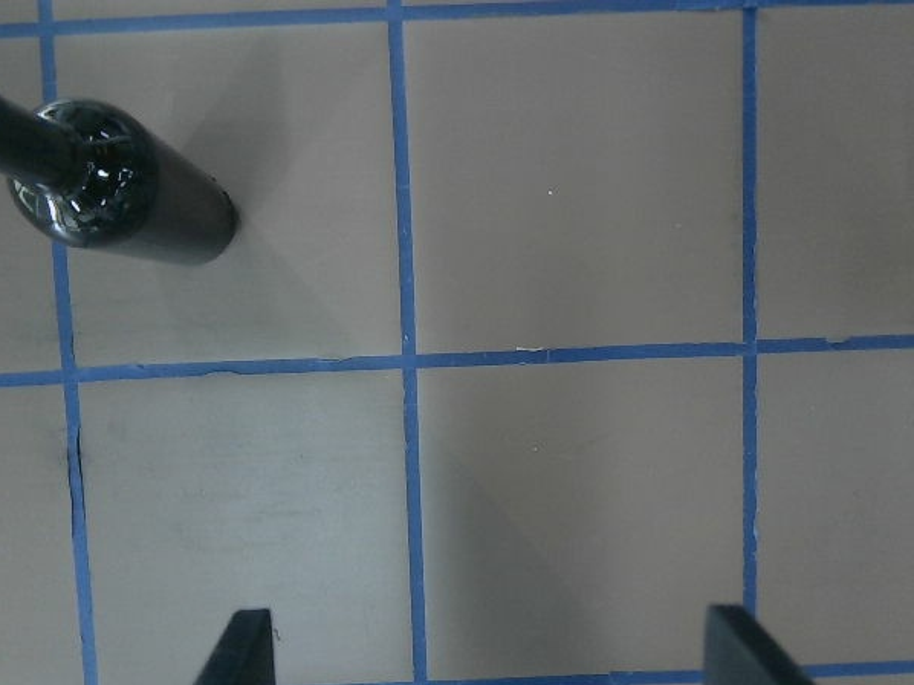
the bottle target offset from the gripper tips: left by 164 mm, then up by 126 mm, then forward by 174 mm
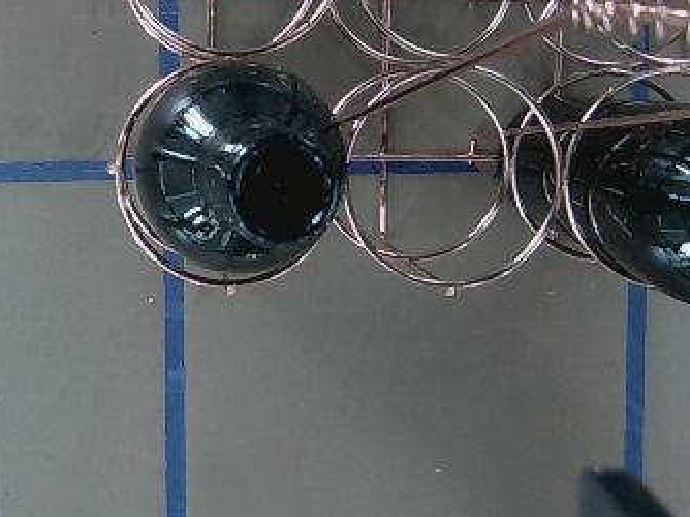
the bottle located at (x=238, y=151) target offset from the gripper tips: left by 5 mm, then up by 50 mm, then forward by 72 mm
